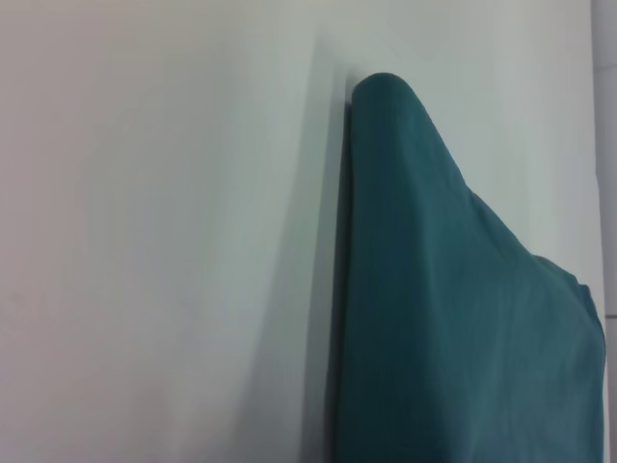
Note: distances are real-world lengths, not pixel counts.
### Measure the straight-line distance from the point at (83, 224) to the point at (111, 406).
4.4 centimetres

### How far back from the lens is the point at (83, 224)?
13.9 centimetres

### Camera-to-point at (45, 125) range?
13.3 centimetres

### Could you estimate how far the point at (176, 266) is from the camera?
16.1 centimetres

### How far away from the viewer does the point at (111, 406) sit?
14.1 centimetres

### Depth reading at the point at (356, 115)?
24.9 centimetres

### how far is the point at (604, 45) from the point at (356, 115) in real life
86.1 centimetres

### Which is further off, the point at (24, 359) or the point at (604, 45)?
The point at (604, 45)

